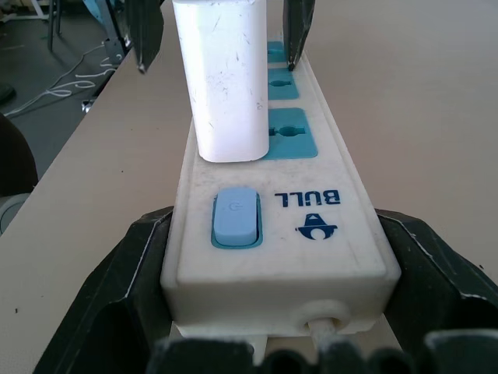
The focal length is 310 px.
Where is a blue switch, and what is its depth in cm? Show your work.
Location: (235, 214)
Opposite edges: (214, 217), (257, 217)
Size in pixels = 257 − 214 = 43 px
True size ≈ 1.1 cm
Distance = focal length × true size / size in pixels = 310 × 1.1 / 43 = 7.9 cm
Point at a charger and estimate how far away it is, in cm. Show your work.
Location: (226, 77)
Opposite edges: (186, 81), (266, 80)
Size in pixels = √((266 − 186)² + (81 − 80)²) = 80 px
True size ≈ 2.2 cm
Distance = focal length × true size / size in pixels = 310 × 2.2 / 80 = 8.5 cm
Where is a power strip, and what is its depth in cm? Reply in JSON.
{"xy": [312, 249], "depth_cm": 7.2}
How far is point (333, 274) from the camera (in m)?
0.068
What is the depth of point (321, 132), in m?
0.105
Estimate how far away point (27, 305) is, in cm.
11.5
